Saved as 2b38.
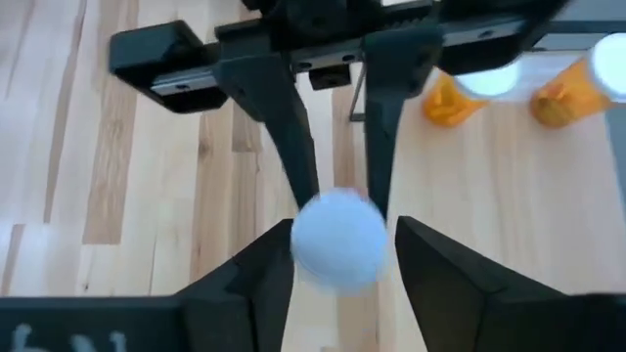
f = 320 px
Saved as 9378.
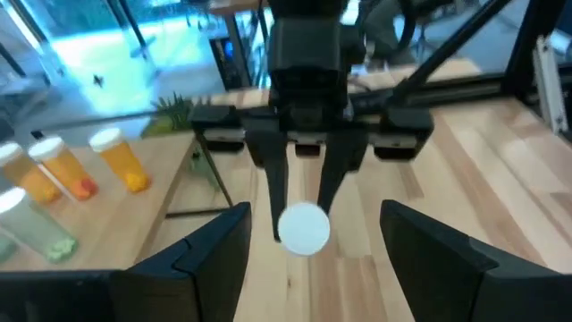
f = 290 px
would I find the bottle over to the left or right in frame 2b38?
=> right
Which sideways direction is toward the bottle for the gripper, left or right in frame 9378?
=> left
